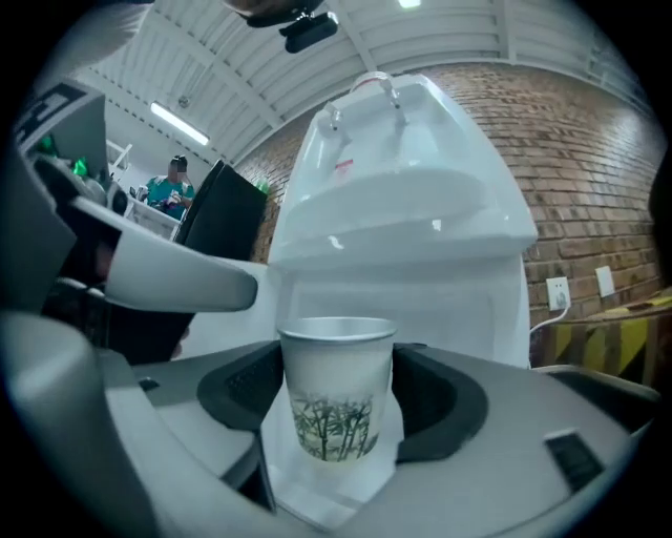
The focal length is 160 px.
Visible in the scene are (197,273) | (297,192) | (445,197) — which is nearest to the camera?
(197,273)

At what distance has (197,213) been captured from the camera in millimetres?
610

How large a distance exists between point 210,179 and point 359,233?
962 mm

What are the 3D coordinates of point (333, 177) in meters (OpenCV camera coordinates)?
(-0.004, -0.143, 0.237)

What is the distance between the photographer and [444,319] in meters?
0.125

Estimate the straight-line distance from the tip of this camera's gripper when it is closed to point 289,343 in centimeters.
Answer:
4.1

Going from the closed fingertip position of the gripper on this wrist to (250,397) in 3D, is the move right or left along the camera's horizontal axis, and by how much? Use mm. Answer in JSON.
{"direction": "left", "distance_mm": 29}

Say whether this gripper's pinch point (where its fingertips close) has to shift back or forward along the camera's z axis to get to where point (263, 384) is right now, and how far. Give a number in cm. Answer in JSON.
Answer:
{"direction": "back", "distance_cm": 4.5}

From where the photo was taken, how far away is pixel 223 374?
0.042 meters

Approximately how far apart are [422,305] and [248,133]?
3342mm

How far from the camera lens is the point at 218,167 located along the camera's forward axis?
0.681m

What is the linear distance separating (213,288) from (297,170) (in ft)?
0.825

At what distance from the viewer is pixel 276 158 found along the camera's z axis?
1.238 metres

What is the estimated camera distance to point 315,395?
0.205 feet

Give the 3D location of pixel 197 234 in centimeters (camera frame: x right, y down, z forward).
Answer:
(-66.1, -14.7, 61.4)

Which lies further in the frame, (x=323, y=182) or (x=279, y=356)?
(x=323, y=182)

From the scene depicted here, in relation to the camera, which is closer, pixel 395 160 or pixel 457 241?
pixel 457 241

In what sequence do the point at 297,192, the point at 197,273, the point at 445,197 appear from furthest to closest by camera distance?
the point at 297,192 > the point at 445,197 > the point at 197,273

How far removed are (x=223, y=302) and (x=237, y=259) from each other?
89.7cm

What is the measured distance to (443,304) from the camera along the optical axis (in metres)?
0.128

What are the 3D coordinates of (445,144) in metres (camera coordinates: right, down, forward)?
(0.140, -0.154, 0.148)

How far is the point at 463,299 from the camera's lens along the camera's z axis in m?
0.120

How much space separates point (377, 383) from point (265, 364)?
0.182 ft

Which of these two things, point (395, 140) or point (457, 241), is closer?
point (457, 241)

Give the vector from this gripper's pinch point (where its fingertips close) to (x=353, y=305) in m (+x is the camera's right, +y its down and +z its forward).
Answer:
(0.027, -0.009, 0.066)

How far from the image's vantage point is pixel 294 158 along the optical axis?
3.422ft

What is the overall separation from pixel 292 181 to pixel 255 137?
3.050 meters
